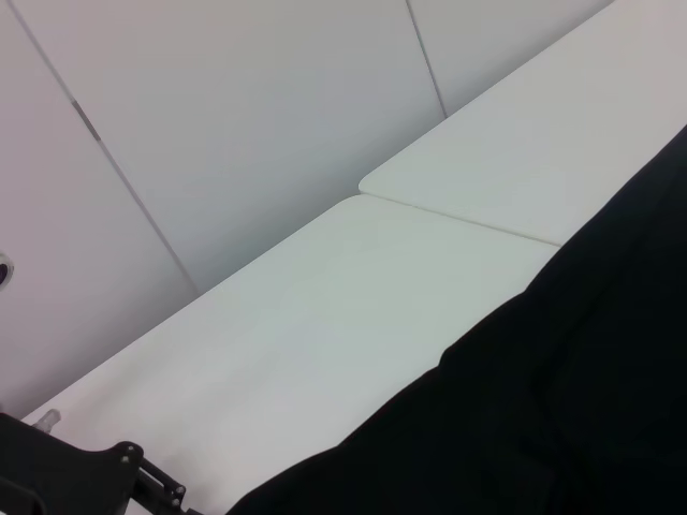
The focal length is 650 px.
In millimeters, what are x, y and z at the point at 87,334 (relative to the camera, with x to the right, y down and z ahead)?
(-283, 81, 708)

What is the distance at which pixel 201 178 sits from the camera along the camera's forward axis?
2.375 ft

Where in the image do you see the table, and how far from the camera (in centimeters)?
[354, 311], 54.8 centimeters

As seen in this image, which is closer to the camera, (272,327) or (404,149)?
(272,327)

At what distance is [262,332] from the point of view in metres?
0.580

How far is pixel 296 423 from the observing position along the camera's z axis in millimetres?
459

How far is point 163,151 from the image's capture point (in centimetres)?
69.6

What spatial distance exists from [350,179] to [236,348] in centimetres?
31.6

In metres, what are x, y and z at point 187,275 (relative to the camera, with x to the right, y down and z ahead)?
(-0.187, 0.018, 0.750)

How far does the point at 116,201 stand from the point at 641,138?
0.521 meters

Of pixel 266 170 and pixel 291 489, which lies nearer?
pixel 291 489

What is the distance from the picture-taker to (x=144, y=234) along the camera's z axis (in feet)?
2.338

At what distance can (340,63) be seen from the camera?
76.1 centimetres

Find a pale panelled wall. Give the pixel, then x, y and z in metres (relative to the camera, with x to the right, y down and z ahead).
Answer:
[236,119], at (-0.125, -0.155, 0.722)

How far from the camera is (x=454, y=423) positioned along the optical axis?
1.267 feet

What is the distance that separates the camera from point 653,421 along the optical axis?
0.339 meters

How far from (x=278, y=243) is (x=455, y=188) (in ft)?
0.784

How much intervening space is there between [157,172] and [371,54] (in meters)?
0.287

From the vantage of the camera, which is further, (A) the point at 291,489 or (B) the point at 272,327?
(B) the point at 272,327
